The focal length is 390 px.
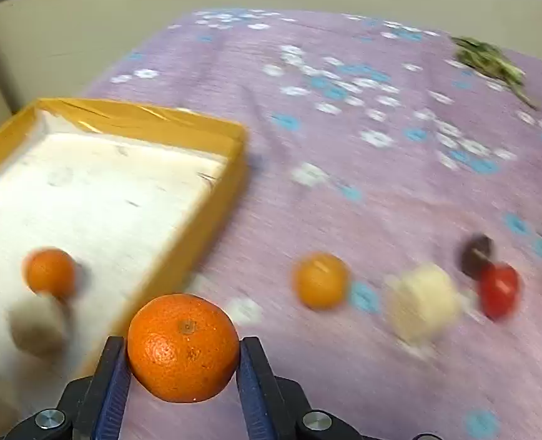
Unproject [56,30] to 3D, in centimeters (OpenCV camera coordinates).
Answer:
(-87.7, -86.0, 134.1)

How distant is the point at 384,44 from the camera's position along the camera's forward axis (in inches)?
19.25

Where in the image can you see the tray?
[213,206]

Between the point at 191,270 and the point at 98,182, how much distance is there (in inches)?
4.97

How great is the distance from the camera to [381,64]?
0.440 meters

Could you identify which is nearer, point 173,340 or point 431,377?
point 173,340

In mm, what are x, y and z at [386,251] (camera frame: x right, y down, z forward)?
(76, 19, 242)

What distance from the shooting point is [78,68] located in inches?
58.45

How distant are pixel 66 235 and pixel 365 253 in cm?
21.0

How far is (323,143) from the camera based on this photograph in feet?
1.067

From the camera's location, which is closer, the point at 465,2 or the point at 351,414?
the point at 351,414

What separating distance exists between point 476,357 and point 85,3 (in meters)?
1.638

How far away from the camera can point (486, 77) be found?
1.418ft

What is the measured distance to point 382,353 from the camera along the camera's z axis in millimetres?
195

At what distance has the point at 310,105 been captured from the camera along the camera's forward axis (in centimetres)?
36.9

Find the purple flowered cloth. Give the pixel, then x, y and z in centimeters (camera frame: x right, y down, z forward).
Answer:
[401,181], at (10.3, -3.0, 28.9)

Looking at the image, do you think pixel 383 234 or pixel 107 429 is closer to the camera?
pixel 107 429

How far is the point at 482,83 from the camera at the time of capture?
41.9 centimetres

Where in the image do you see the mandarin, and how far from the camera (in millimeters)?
(183, 347), 99 millimeters
